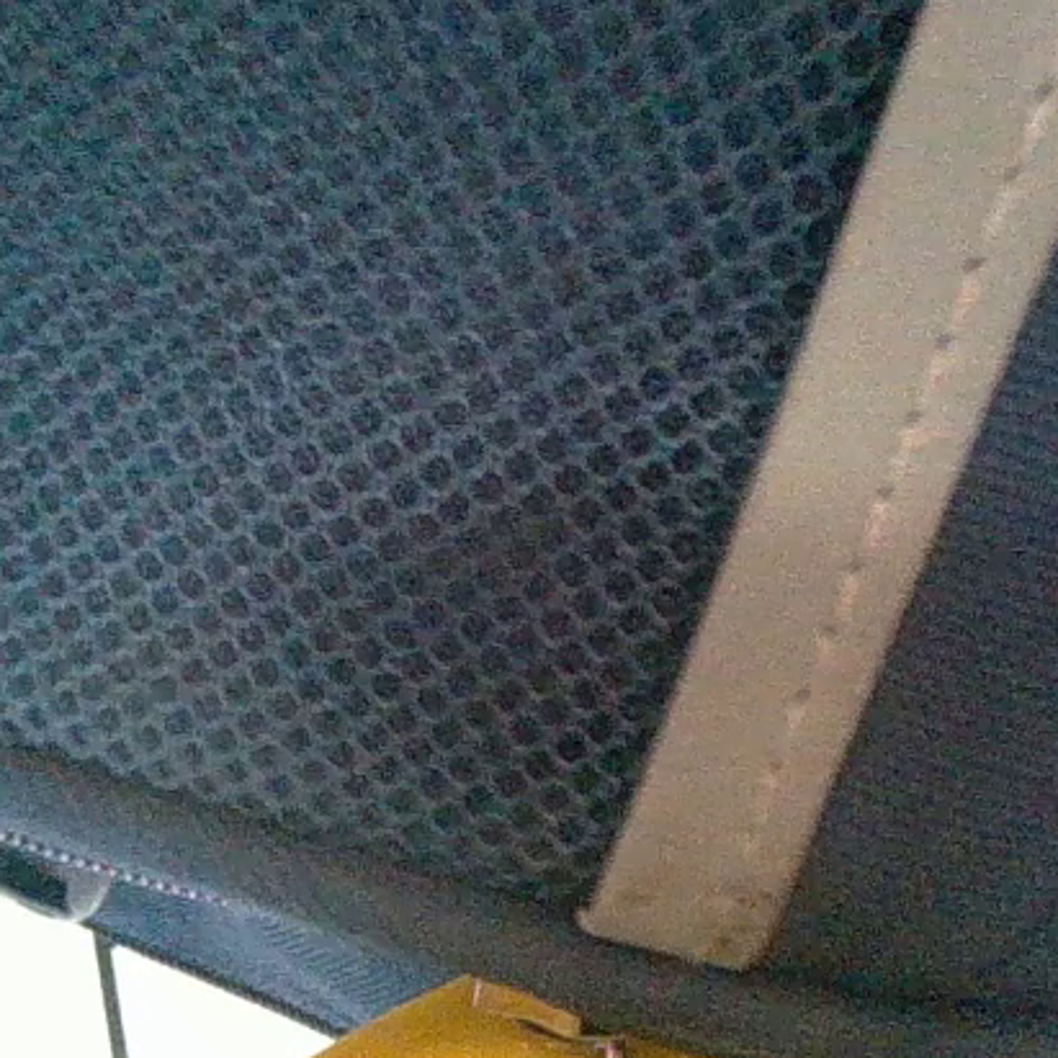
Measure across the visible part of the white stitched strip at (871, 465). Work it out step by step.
True size ≈ 1.1 cm
Opposite edges: (776, 426), (948, 497)
Size in pixels = sqrt((948 - 776)^2 + (497 - 426)^2) = 186 px
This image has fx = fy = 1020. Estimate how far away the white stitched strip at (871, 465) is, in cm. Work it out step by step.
Distance = focal length * true size / size in pixels = 1020 * 1.1 / 186 = 6.0 cm
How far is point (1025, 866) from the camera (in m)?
0.07
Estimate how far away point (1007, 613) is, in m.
0.06
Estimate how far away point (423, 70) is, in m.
0.07
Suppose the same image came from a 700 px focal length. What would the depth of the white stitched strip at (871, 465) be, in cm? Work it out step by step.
Distance = focal length * true size / size in pixels = 700 * 1.1 / 186 = 4.1 cm
